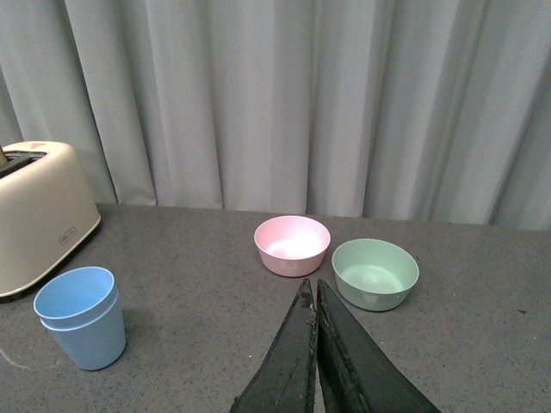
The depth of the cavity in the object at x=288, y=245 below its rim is 4.4 cm.
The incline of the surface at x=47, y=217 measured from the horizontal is 87 degrees.
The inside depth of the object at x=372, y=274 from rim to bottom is 4.4 cm.
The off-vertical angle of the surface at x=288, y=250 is 80 degrees.
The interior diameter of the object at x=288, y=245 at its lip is 11.4 cm.
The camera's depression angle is 29 degrees.
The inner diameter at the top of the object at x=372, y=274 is 11.2 cm.
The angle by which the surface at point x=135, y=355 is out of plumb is 90 degrees.
